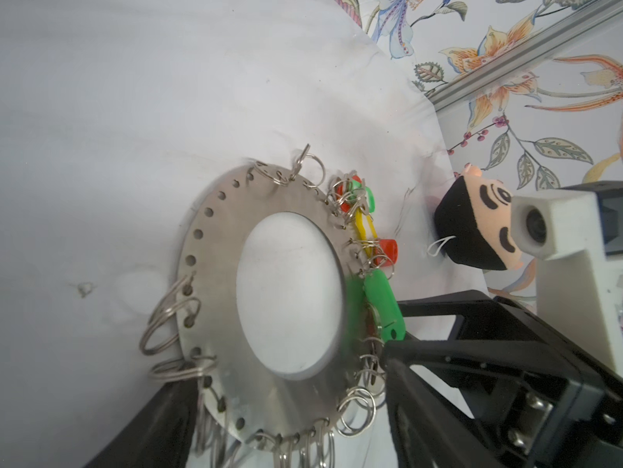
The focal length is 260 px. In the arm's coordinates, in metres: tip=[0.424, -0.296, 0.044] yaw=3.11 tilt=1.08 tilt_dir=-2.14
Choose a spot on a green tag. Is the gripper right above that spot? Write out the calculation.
Green tag: pixel (379, 291)
Going straight down, the gripper lands at: (238, 373)
Offset right in the picture: about 0.096 m
Offset up in the picture: about 0.042 m
Picture right, in the arm's axes = (cos(yaw), sin(yaw)) = (cos(3.11), sin(3.11)) = (-1.000, 0.032)
Picture up, in the arm's axes = (-sin(yaw), cos(yaw)) = (-0.032, -1.000)
Move = offset right * picture right + offset up * picture up = 0.096 * (-1.000, 0.032) + 0.042 * (-0.032, -1.000) = (-0.097, -0.039) m
New position = tip + move = (0.424, -0.296) + (-0.097, -0.039) = (0.327, -0.335) m
Length of the move = sqrt((-0.097)^2 + (-0.039)^2) = 0.105 m
Lined up (within 0.02 m)? 0.105 >= 0.02, so no
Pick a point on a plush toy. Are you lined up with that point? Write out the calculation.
Plush toy: pixel (472, 213)
Going straight down, the gripper lands at: (238, 373)
Offset right in the picture: about 0.281 m
Offset up in the picture: about 0.146 m
Picture right, in the arm's axes = (cos(yaw), sin(yaw)) = (cos(3.11), sin(3.11)) = (-1.000, 0.032)
Picture up, in the arm's axes = (-sin(yaw), cos(yaw)) = (-0.032, -1.000)
Move = offset right * picture right + offset up * picture up = 0.281 * (-1.000, 0.032) + 0.146 * (-0.032, -1.000) = (-0.286, -0.137) m
New position = tip + move = (0.424, -0.296) + (-0.286, -0.137) = (0.138, -0.433) m
Length of the move = sqrt((-0.286)^2 + (-0.137)^2) = 0.317 m
Lined up (within 0.02 m)? 0.317 >= 0.02, so no
